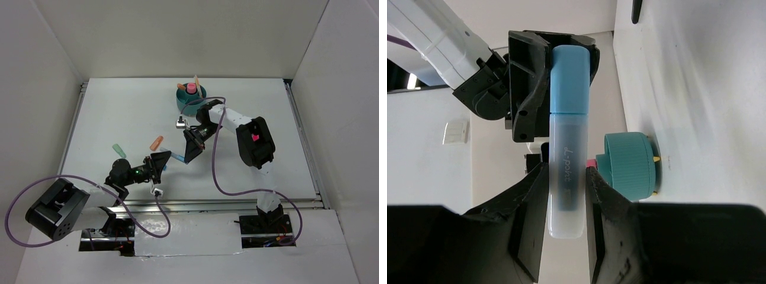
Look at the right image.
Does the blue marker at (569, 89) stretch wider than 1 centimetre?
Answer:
yes
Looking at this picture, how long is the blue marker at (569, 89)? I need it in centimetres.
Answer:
~11.5 centimetres
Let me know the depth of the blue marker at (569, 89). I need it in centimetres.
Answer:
~13.5 centimetres
